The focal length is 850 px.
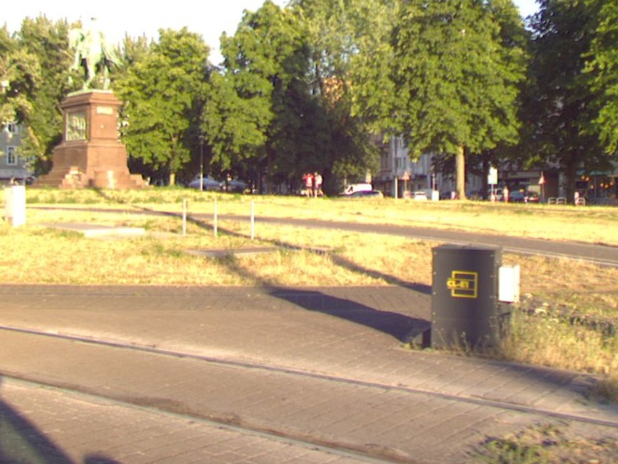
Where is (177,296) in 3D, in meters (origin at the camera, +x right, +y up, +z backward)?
(-1.78, -0.84, -11.56)

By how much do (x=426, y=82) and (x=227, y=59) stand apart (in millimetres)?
24638

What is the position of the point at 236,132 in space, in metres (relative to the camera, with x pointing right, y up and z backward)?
(-5.30, 7.09, -61.86)

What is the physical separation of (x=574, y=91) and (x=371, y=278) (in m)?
36.7

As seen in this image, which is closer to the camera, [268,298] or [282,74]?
[268,298]

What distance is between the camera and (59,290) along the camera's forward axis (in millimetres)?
12249

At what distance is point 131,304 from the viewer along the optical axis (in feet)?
35.2

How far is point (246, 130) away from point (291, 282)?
5048 cm

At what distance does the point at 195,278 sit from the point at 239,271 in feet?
2.79

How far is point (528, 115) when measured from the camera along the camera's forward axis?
49.3m

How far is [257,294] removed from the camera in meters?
11.8

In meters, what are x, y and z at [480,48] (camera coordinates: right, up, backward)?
(8.92, 9.29, -43.96)

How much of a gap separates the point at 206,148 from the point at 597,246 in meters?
53.6

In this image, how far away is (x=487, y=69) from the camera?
44.4 meters

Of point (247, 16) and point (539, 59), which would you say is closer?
point (539, 59)

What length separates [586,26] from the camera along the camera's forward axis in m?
47.4

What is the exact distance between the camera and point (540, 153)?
47.9 m

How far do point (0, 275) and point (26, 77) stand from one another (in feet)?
226

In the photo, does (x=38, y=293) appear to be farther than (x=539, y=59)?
No

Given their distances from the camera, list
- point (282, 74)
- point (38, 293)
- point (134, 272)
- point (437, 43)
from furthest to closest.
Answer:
point (282, 74) → point (437, 43) → point (134, 272) → point (38, 293)

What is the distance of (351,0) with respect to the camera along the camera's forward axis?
6860 centimetres

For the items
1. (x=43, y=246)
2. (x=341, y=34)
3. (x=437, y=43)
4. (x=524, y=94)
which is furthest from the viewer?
(x=341, y=34)

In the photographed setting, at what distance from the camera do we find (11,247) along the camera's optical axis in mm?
18097
